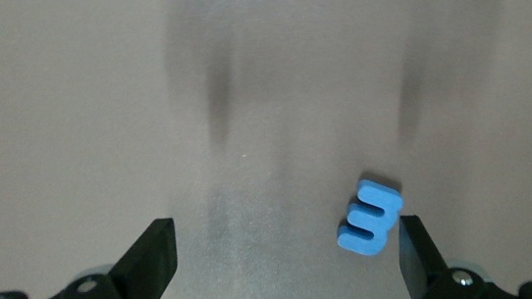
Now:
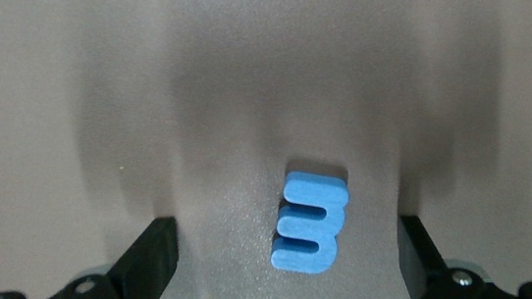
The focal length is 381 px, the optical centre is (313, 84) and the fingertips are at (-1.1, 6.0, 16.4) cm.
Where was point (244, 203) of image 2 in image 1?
[325, 196]
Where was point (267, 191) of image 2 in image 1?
[343, 190]
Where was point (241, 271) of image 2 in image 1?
[313, 244]
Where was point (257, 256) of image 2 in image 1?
[328, 235]
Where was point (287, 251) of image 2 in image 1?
[351, 235]
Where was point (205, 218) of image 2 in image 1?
[293, 201]
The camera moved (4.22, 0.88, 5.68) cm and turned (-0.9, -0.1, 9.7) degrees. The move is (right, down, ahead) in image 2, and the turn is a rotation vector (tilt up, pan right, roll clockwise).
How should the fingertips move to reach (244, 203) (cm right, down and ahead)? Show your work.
Same point in image 1: (325, 196)
Lens distortion: small
Corrected for the turn = (325, 196) rotated by (0.9, 0.1, -9.7) degrees = (344, 186)
Shift in x = 344 − 244 = 100 px
Pixels from centre = 344 − 313 = 31 px
Depth = (focal length × move right − pixels from centre × move ahead) ÷ shift = (381 × 4.22 − 31 × 5.68) ÷ 100 = (1607.82 − 176.08) ÷ 100 = 1431.74 ÷ 100 = 14.3 cm
Right of the camera = (x − centre x) × depth ÷ focal length = (244 − 313) × 14.3 ÷ 381 = -2.6 cm
Down from the camera = (y − centre y) × depth ÷ focal length = (203 − 84) × 14.3 ÷ 381 = 4.5 cm
From the fingertips = (right, down, depth) − fingertips = (-2.6, 4.5, 14.3) − (-1.1, 6.0, 16.4) = (-1.5, -1.5, -2.1) cm
Would the fingertips close on that exact spot? maybe
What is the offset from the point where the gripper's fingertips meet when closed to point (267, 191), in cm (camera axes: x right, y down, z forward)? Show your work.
Same point in image 1: (343, 190)
Lens distortion: small
Corrected for the turn = (343, 190) rotated by (0.9, 0.1, -9.7) degrees = (360, 177)
Shift in x = 360 − 267 = 93 px
Pixels from centre = 360 − 313 = 47 px
Depth = (focal length × move right − pixels from centre × move ahead) ÷ shift = (381 × 4.22 − 47 × 5.68) ÷ 93 = (1607.82 − 266.96) ÷ 93 = 1340.86 ÷ 93 = 14.4 cm
Right of the camera = (x − centre x) × depth ÷ focal length = (267 − 313) × 14.4 ÷ 381 = -1.7 cm
Down from the camera = (y − centre y) × depth ÷ focal length = (191 − 84) × 14.4 ÷ 381 = 4.0 cm
From the fingertips = (right, down, depth) − fingertips = (-1.7, 4.0, 14.4) − (-1.1, 6.0, 16.4) = (-0.6, -2.0, -2.0) cm
Would the fingertips close on that exact spot? no
